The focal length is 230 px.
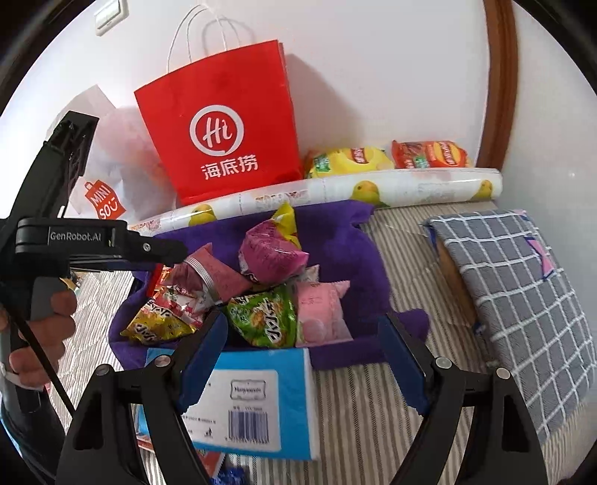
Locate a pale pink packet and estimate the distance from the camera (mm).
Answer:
[321, 313], 208 mm

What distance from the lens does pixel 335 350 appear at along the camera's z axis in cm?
18.3

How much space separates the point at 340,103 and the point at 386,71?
0.118 meters

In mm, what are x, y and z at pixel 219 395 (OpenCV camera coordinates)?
(-63, 106, 140)

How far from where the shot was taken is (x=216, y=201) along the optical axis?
323 mm

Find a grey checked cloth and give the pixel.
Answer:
(522, 291)

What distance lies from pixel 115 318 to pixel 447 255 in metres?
0.437

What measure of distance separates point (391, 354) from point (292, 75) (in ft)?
1.423

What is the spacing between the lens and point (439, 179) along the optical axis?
0.311 m

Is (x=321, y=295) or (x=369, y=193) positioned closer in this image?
(x=321, y=295)

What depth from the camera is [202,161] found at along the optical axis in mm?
321

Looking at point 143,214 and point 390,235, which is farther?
point 143,214

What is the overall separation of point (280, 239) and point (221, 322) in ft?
0.471

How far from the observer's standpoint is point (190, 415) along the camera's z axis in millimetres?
128

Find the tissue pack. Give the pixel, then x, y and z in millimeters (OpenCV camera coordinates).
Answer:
(258, 396), at (-32, 101, 139)

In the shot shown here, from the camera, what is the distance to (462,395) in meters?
0.051

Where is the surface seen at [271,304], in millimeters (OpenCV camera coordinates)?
(-31, 49, 220)

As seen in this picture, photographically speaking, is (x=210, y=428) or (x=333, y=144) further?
(x=333, y=144)

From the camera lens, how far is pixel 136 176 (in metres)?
0.306

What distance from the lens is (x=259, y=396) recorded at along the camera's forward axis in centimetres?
13.9
